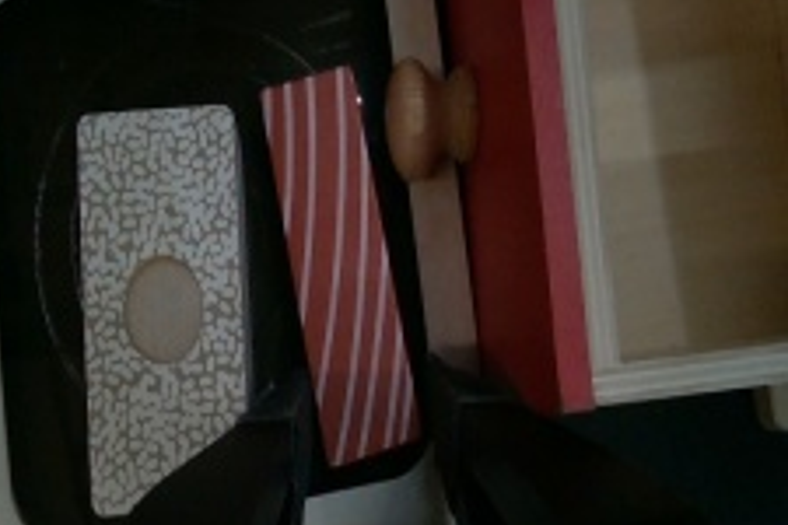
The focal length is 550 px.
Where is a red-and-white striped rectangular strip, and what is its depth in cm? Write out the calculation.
Location: (355, 351)
Edge pixels: (295, 274), (388, 257)
Apparent size = √((388 − 295)² + (274 − 257)²) = 95 px
Real size ≈ 2.5 cm
Depth = focal length × real size ÷ apparent size = 550 × 2.5 ÷ 95 = 14.5 cm
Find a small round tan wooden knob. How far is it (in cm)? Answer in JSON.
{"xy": [432, 120], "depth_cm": 14.1}
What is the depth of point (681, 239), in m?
0.18
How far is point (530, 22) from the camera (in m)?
0.10
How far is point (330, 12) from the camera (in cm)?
16.7
